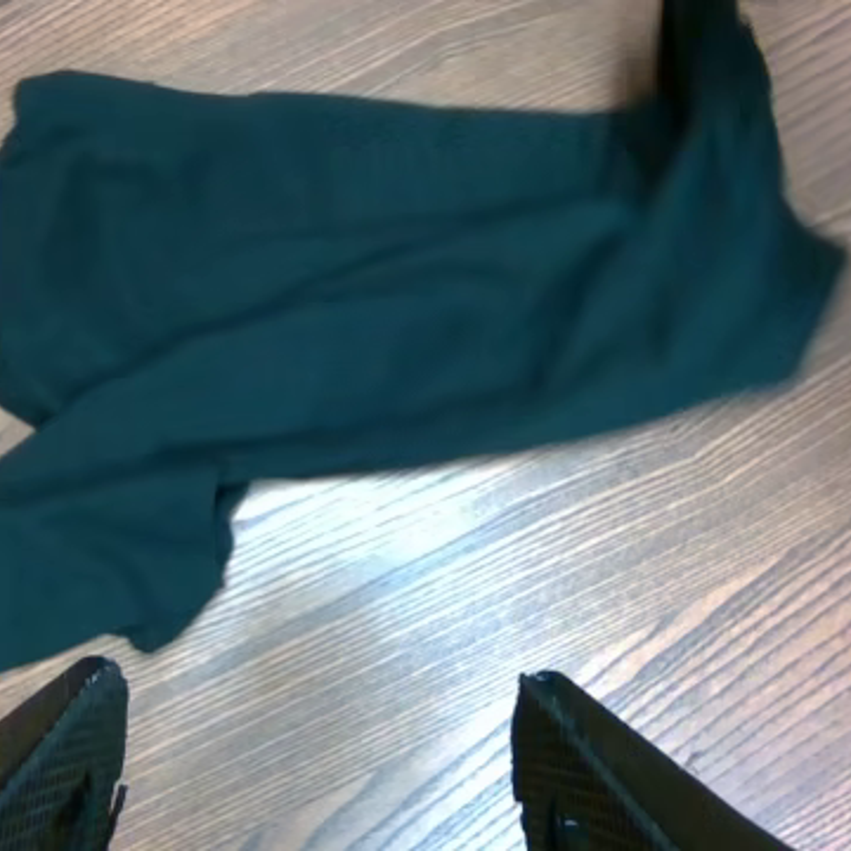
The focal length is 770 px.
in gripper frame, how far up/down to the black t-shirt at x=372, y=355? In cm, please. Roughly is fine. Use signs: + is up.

-9

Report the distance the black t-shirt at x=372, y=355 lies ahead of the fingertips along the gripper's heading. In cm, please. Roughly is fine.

35

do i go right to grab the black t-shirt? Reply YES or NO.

YES

